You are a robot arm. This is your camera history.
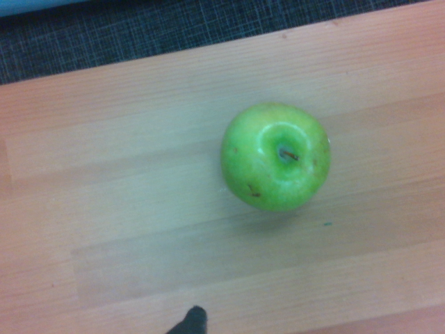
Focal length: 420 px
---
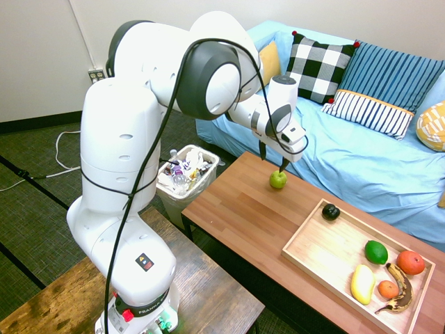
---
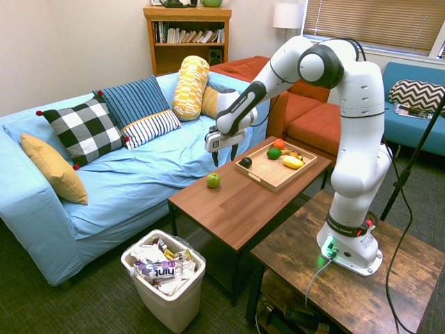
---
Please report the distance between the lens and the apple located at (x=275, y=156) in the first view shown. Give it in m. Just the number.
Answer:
0.26
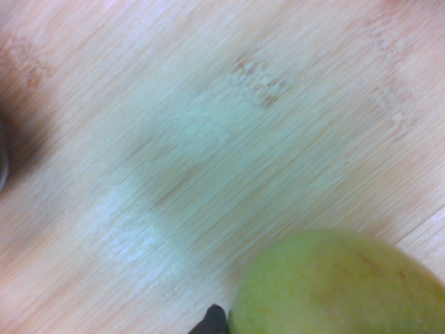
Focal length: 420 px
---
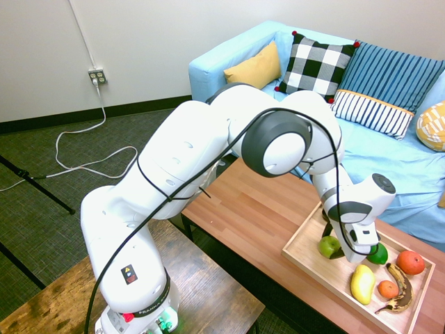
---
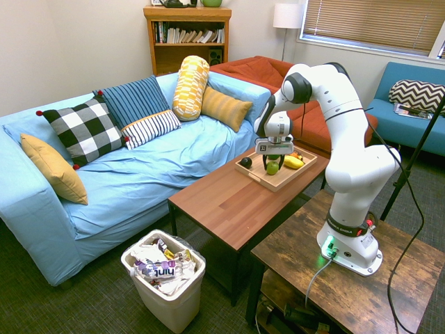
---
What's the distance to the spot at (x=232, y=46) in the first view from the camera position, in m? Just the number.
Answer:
0.31
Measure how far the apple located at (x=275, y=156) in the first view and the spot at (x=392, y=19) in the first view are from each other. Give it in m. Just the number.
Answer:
0.15
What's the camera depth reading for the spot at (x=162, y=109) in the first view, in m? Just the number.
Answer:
0.31
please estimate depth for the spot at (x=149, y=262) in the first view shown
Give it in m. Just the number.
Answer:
0.30
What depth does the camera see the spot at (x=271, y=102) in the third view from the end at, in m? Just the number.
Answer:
0.16
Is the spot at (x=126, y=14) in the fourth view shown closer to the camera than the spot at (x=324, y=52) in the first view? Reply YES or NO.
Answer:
YES
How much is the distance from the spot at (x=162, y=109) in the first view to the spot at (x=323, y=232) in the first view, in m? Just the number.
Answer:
0.15
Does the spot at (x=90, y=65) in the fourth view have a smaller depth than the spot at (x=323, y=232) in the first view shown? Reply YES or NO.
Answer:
YES
